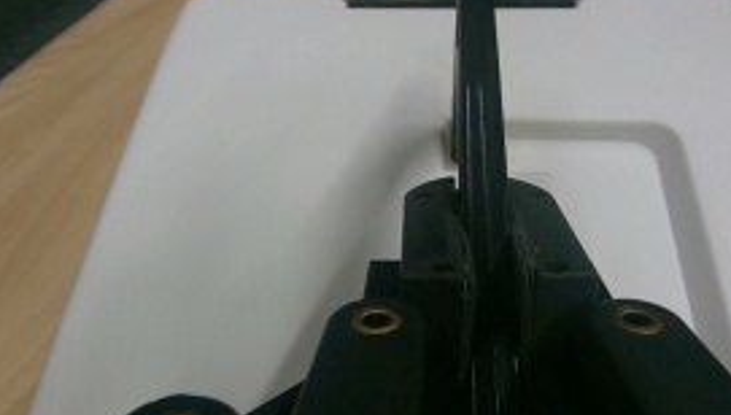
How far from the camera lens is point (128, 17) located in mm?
502

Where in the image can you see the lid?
(292, 157)

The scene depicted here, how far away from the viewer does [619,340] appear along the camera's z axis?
0.064 metres

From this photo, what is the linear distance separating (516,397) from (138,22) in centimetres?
50.4

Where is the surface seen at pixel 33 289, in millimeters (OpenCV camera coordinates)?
(-194, 48, 360)

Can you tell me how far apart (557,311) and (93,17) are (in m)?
0.527

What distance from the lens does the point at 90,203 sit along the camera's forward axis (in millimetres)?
394

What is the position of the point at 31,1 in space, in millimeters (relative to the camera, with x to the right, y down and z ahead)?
(-830, -516, 1526)

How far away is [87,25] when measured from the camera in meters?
0.497

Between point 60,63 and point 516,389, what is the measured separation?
0.490 meters

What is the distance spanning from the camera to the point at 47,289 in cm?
36.0

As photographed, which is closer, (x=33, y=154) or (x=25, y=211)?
(x=25, y=211)

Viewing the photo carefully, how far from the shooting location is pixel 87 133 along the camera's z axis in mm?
429

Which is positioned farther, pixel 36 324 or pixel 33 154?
pixel 33 154

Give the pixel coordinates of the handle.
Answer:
(476, 60)

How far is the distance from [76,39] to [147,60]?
66 millimetres

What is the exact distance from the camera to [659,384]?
0.058 m

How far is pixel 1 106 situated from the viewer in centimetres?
44.6
